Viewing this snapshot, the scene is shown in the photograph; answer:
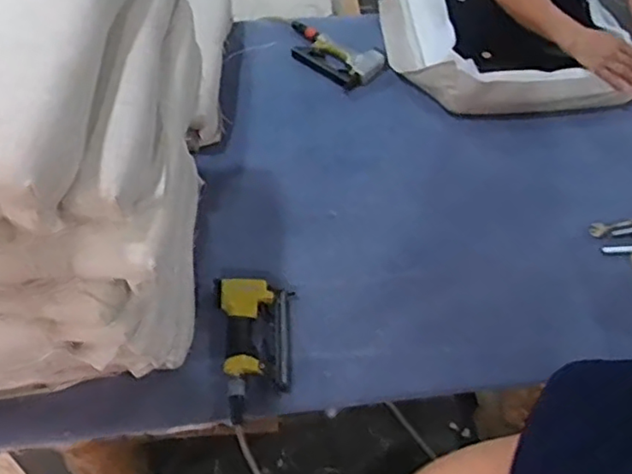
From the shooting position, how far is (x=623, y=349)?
112.1cm

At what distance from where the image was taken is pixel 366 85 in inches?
56.42

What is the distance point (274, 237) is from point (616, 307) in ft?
2.173

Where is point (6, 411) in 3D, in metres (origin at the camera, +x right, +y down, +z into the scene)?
(-0.488, 0.275, 0.971)

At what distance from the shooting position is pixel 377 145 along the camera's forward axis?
4.426ft

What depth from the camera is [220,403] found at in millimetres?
1010

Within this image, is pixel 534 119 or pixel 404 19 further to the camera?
pixel 404 19

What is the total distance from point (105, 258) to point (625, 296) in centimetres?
93.9

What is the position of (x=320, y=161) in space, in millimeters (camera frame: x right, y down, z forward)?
(9, -163, 1330)

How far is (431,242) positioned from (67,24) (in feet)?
2.617

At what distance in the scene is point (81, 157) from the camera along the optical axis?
2.015ft

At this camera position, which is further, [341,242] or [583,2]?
[583,2]

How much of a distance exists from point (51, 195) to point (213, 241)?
56.1cm

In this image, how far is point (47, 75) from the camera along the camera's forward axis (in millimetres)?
594

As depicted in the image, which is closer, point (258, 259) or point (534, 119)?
point (258, 259)

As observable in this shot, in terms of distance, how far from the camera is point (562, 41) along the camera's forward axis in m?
1.365

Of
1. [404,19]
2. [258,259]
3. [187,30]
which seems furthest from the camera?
[404,19]

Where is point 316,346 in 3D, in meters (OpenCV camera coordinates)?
(0.002, 0.192, 1.074)

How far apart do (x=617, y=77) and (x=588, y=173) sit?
0.231 meters

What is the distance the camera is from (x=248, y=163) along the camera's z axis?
1.310 meters

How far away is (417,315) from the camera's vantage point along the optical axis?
1141 millimetres

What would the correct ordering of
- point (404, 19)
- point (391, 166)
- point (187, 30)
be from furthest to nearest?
point (404, 19), point (391, 166), point (187, 30)

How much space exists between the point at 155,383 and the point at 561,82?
1.020 meters
